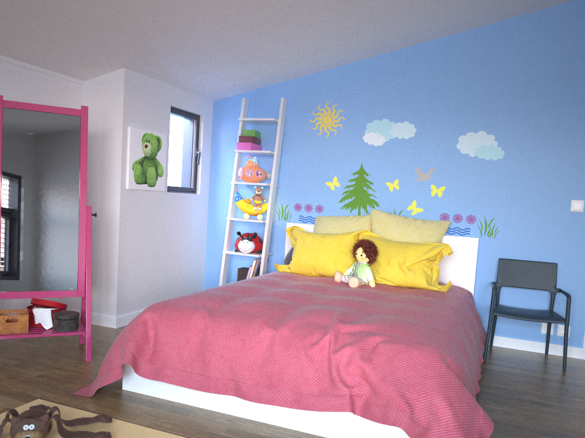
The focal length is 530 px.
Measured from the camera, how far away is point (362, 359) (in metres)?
2.14

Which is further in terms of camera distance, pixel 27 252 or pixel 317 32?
pixel 317 32

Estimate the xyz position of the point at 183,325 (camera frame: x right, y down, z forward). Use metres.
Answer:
(-0.52, 0.51, 2.52)

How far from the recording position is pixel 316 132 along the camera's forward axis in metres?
4.49

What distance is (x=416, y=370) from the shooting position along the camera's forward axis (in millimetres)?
2089

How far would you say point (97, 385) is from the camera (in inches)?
100

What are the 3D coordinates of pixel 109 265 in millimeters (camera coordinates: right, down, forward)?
(-1317, 336, 3808)

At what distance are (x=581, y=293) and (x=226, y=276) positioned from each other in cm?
273

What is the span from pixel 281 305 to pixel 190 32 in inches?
71.0

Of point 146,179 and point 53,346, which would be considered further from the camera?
point 146,179

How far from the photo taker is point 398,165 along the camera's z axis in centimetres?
424

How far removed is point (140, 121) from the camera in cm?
392

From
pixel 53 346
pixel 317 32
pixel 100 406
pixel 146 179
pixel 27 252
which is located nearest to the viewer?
pixel 100 406

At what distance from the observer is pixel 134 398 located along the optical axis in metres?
2.52

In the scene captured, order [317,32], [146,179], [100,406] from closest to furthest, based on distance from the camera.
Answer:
[100,406] → [317,32] → [146,179]

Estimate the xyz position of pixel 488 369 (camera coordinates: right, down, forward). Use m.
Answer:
(1.25, 0.97, 3.37)

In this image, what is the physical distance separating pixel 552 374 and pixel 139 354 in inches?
101

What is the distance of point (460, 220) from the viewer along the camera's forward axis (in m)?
4.07

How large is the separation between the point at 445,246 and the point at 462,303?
40 cm

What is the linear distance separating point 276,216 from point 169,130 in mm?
1149

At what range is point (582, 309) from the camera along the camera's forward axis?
3.77 m

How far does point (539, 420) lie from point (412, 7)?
8.38 feet

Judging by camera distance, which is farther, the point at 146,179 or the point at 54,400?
the point at 146,179
